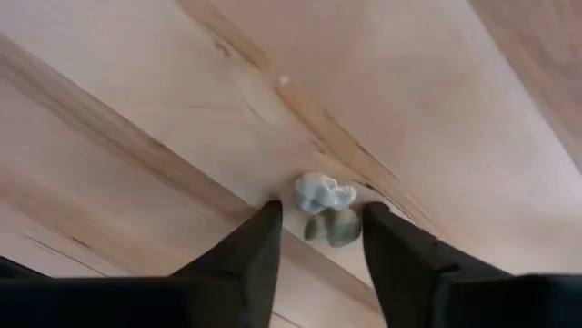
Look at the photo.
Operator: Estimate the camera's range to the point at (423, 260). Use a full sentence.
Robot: Measured from the camera, the point at (423, 260) is 0.064 m away.
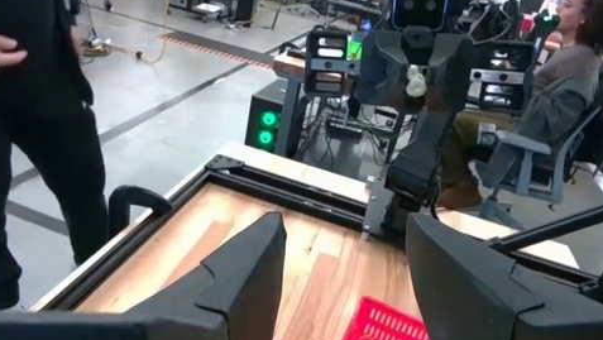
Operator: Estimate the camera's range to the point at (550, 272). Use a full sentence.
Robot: Measured from the camera, the point at (550, 272) is 0.718 m away.
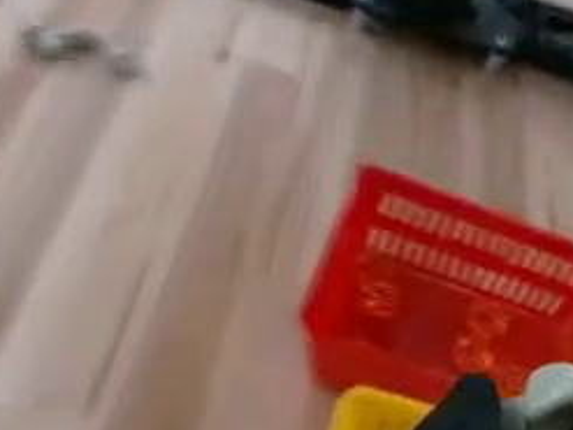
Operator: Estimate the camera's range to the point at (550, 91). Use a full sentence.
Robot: Measured from the camera, the point at (550, 91) is 0.575 m away.
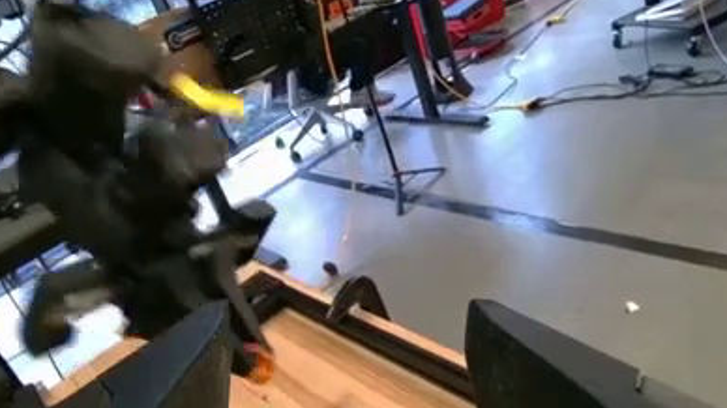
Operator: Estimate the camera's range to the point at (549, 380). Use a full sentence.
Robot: Measured from the camera, the point at (549, 380) is 0.079 m away.
